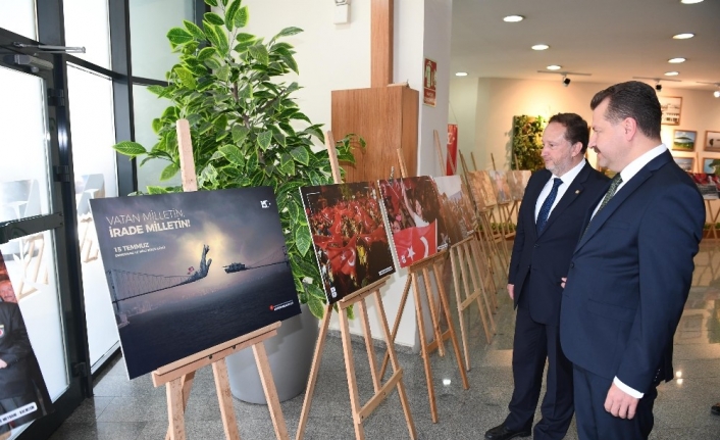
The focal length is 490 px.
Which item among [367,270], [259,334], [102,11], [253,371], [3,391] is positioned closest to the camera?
[3,391]

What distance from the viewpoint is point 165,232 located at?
5.17 feet

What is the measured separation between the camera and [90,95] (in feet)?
11.0

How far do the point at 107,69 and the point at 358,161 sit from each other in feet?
6.19

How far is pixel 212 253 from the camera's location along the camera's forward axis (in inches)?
66.5

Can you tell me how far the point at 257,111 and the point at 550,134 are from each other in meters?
1.53

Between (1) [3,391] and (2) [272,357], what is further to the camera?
(2) [272,357]

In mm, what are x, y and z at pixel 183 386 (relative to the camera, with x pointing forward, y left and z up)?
(1854, 676, -635)

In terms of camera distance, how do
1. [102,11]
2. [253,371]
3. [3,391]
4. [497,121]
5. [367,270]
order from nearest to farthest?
[3,391] < [367,270] < [253,371] < [102,11] < [497,121]

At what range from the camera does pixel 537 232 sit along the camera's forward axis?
7.89 ft

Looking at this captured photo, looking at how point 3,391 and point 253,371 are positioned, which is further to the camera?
point 253,371

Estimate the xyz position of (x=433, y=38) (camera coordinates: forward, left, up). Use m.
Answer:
(3.67, -0.56, 1.37)

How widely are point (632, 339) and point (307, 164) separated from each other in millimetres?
1671

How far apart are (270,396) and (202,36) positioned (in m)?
1.77

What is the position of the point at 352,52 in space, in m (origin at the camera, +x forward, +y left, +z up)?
(3.75, 0.06, 1.29)

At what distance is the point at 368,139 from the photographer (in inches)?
139

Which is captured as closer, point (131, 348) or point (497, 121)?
point (131, 348)

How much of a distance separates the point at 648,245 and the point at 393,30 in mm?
2652

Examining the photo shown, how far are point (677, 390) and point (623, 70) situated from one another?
21.5 feet

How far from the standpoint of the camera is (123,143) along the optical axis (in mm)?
2361

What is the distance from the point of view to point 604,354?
160 cm

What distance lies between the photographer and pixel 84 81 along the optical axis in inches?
129

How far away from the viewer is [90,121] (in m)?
3.37
